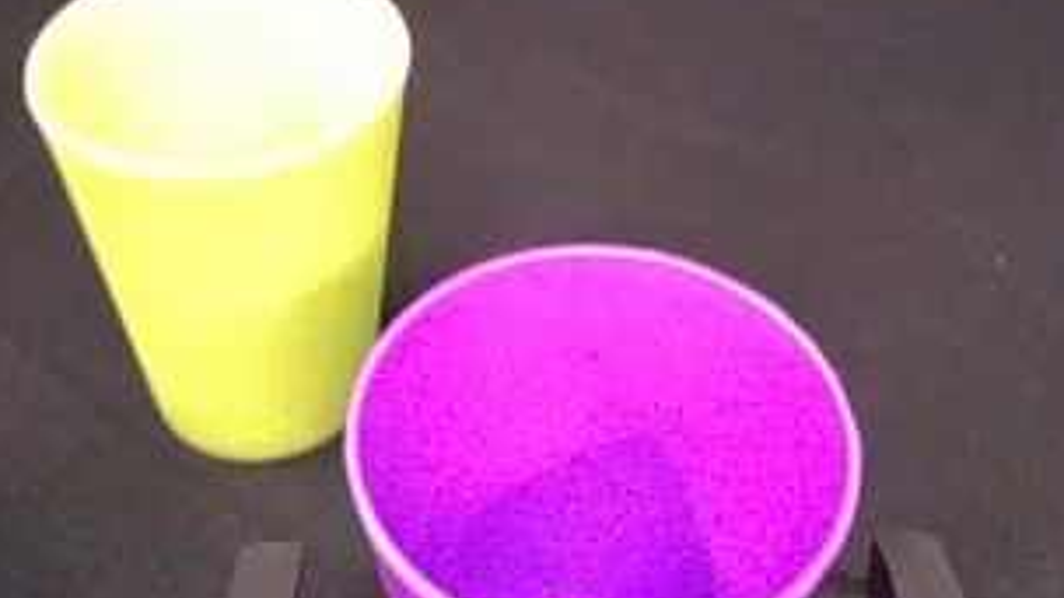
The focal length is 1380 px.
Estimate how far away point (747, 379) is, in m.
0.193
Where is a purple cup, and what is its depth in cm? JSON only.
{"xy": [600, 445], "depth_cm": 21.7}
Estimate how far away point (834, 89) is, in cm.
36.5
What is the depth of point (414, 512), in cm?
19.9
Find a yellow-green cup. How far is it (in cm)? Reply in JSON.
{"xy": [218, 89], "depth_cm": 26.5}
